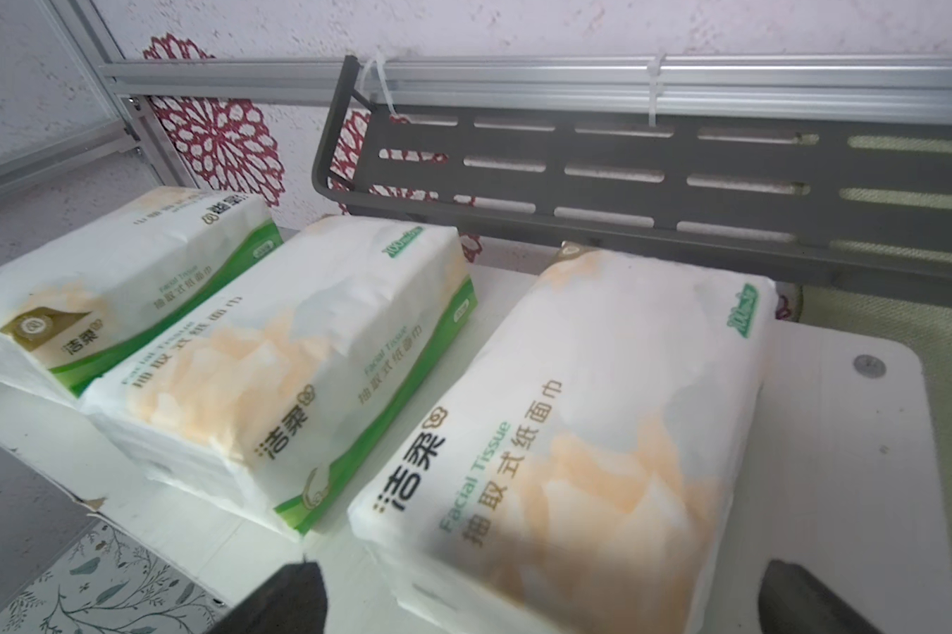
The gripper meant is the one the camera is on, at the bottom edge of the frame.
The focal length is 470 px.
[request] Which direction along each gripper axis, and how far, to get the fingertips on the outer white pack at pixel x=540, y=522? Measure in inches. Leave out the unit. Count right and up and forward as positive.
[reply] (0.0, 0.0, 0.6)
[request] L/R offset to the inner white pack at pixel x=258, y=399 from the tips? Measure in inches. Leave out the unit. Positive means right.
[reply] -3.8
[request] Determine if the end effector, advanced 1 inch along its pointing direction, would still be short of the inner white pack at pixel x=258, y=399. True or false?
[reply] true
